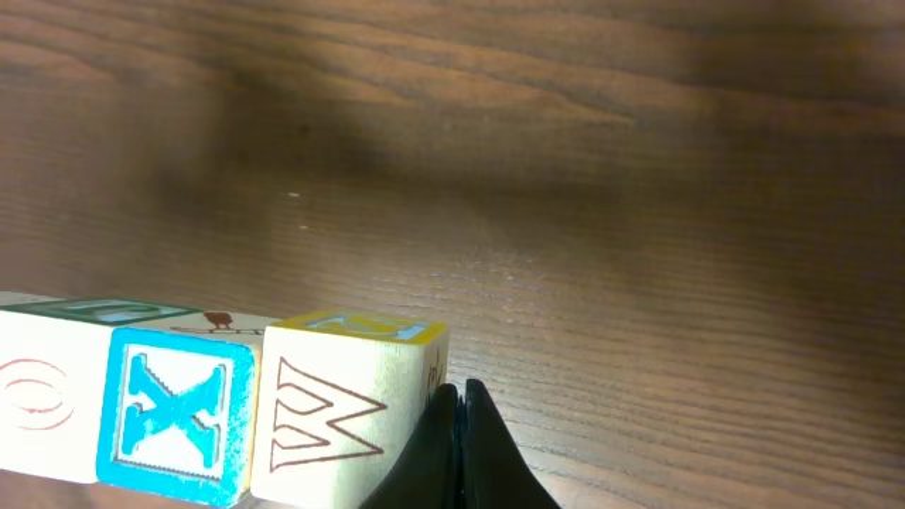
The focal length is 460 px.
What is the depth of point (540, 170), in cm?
21.3
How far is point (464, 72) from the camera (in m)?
0.225
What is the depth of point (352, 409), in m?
0.081
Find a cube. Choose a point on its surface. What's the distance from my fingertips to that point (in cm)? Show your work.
Where the fingertips would meet: at (447, 421), depth ~ 9.5 cm
Cube: at (354, 368), depth ~ 8.1 cm
Forward = object depth - fingertip depth = 8.1 - 9.5 = -1.4 cm
Right of the fingertips ~ -1.6 cm
Down from the fingertips ~ -1.4 cm
Total distance = sqrt(forward**2 + right**2 + down**2) = sqrt((-1.4)**2 + (-1.6)**2 + (-1.4)**2) = 2.5 cm
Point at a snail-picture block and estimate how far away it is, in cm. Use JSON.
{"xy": [54, 344], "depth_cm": 9.3}
